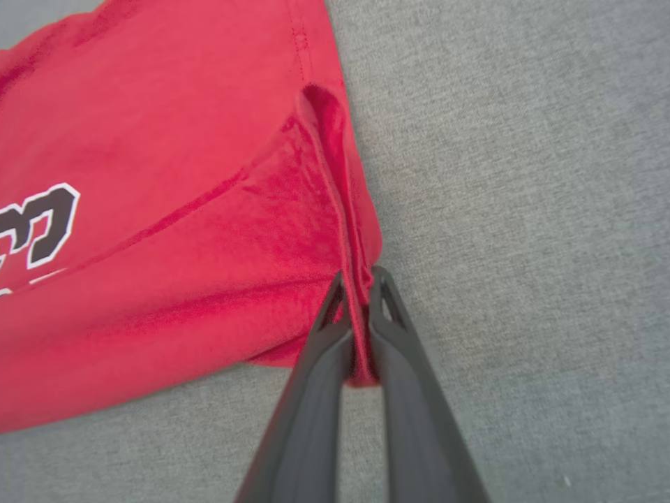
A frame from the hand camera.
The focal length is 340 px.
How far off is the surface at (359, 158) from whoever took this picture (m)?

0.136

Hey, which is nearer the camera, the garment at (181, 279) or the surface at (480, 283)?

surface at (480, 283)

Compare the depth of the surface at (239, 62) and the surface at (607, 314). Which is farther?

surface at (239, 62)

Between the surface at (95, 413) and the surface at (250, 276), which is nearer the lens?

surface at (250, 276)

From the camera, how far is the surface at (471, 343) (m)?

0.124

